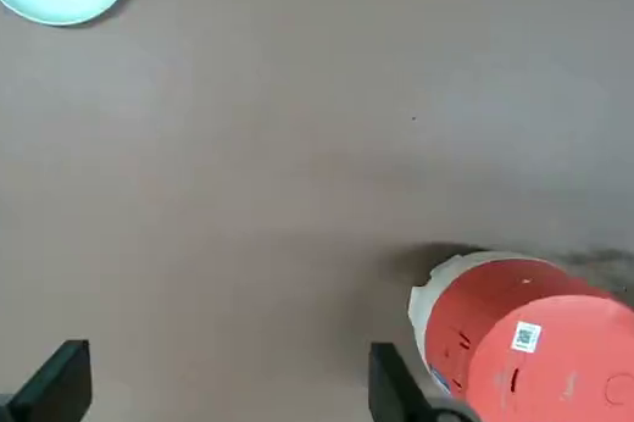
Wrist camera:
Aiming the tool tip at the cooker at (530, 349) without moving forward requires 0.246m to the right and 0.118m down.
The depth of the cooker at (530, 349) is 0.416m.
